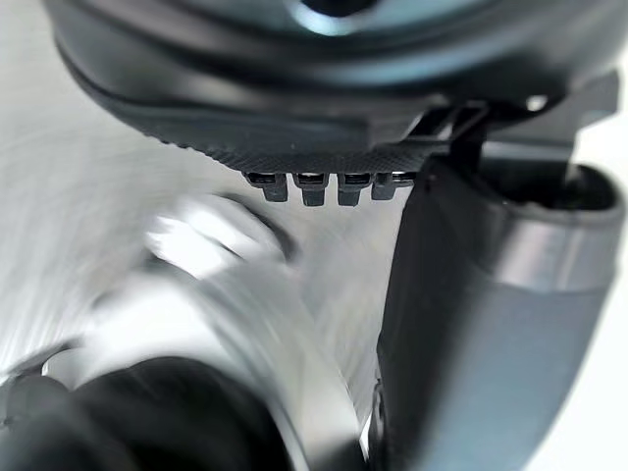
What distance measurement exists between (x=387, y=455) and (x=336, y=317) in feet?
2.064

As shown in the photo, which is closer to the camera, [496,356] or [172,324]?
[496,356]

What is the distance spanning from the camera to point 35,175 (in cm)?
49.7

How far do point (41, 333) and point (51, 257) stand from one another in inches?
5.85

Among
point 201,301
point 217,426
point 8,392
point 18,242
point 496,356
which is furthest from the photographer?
point 18,242

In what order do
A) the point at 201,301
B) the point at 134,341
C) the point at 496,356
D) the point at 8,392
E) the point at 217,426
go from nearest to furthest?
the point at 496,356, the point at 217,426, the point at 134,341, the point at 201,301, the point at 8,392

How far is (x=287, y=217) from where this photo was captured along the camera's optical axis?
2.027ft

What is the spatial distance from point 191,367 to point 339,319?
1.968 feet

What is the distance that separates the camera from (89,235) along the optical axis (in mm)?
535

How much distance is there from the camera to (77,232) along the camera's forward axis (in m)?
0.529

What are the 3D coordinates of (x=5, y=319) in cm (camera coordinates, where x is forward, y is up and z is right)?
(52.5, -12.8, -58.9)

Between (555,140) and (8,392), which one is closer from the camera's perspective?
(555,140)

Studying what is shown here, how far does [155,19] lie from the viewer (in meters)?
0.043

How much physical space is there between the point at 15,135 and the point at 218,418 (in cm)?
66.7

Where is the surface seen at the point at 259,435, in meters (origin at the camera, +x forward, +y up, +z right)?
(0.090, -0.057, -0.021)

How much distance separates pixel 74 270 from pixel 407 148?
2.226 feet

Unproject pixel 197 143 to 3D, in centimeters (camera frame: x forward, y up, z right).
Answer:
(6.9, 2.5, -3.1)

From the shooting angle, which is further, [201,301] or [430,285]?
[201,301]

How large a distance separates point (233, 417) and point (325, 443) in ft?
0.099

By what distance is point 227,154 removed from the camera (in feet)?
0.262

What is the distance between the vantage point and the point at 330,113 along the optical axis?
0.178 feet

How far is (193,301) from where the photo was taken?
0.150m

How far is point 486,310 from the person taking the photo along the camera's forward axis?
4.4cm
